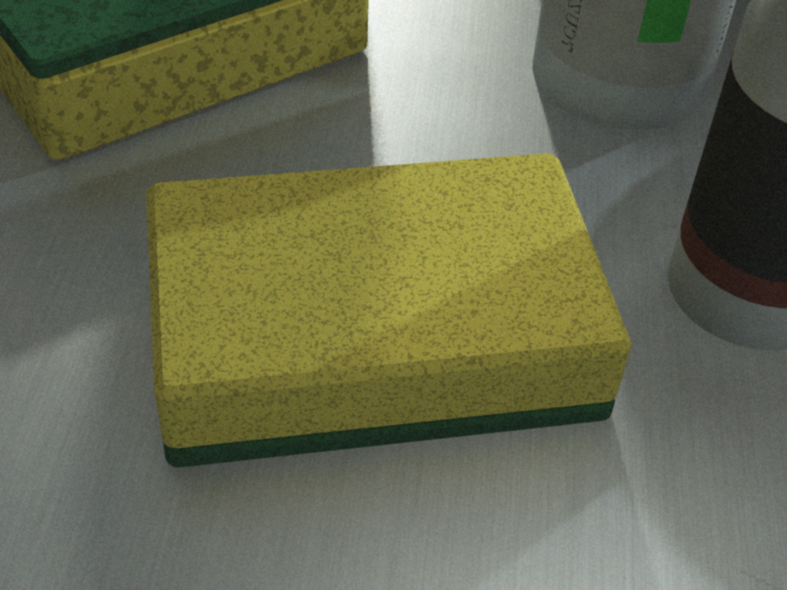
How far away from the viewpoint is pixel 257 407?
0.24 meters

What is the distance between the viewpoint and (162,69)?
32.0 centimetres

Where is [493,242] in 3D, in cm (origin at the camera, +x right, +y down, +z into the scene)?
(2.2, -1.2, 27.1)

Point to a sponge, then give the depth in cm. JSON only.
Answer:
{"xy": [375, 308], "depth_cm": 25.5}

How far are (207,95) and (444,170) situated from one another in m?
0.09

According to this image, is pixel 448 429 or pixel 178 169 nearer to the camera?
pixel 448 429

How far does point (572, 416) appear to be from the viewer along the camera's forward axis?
0.27 meters

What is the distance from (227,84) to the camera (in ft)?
1.10

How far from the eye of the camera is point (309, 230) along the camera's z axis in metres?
0.27

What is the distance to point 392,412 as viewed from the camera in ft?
0.83

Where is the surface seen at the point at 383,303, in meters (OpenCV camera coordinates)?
(-0.002, 0.002, 0.257)

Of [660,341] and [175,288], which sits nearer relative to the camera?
[175,288]

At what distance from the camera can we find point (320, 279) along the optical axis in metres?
0.26

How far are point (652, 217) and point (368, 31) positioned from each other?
110mm

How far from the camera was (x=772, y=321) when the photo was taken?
280mm

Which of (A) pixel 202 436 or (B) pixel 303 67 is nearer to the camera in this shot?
(A) pixel 202 436

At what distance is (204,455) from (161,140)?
0.11 metres
